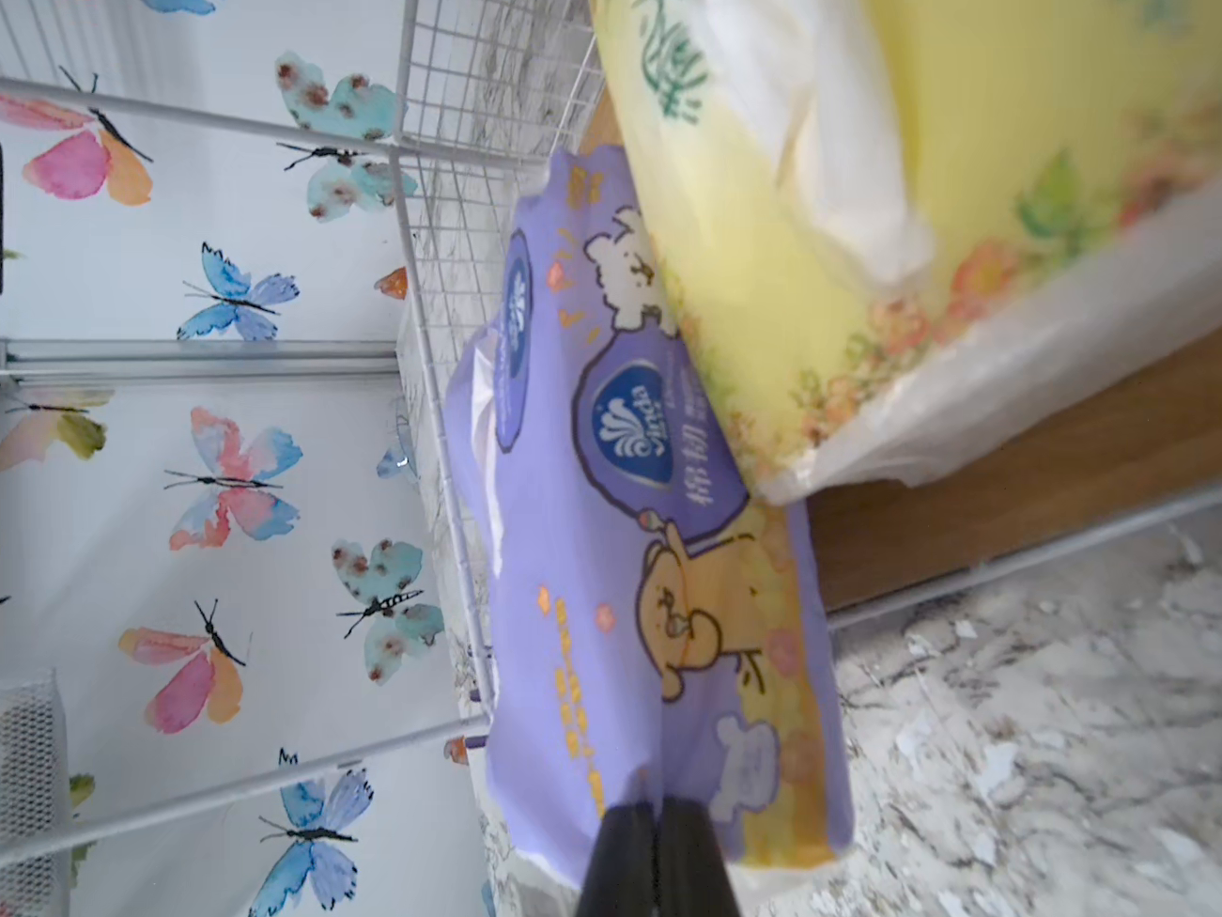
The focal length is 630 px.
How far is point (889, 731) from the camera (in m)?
0.162
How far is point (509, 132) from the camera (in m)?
0.346
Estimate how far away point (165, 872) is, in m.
0.535
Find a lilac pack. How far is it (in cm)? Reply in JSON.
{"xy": [654, 598], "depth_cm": 9.8}
